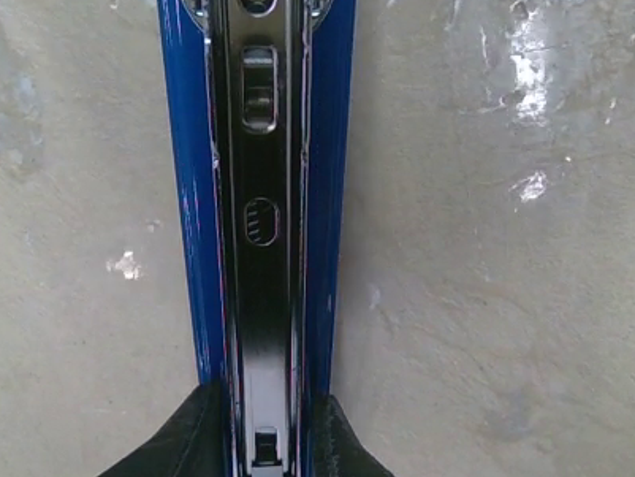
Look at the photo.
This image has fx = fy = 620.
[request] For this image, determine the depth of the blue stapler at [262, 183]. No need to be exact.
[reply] 11 centimeters
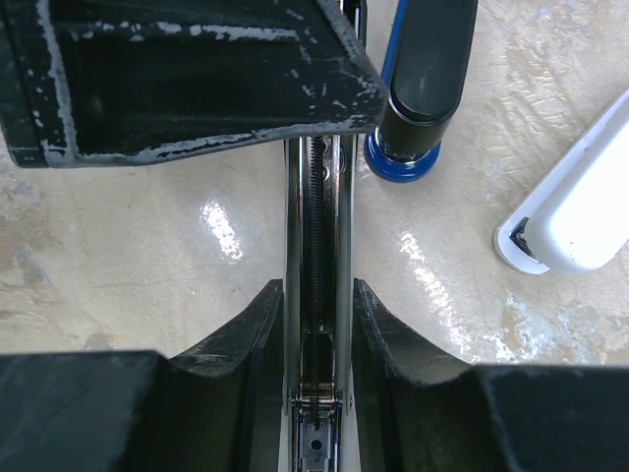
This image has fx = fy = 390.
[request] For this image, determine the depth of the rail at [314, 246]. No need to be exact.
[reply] 13 centimeters
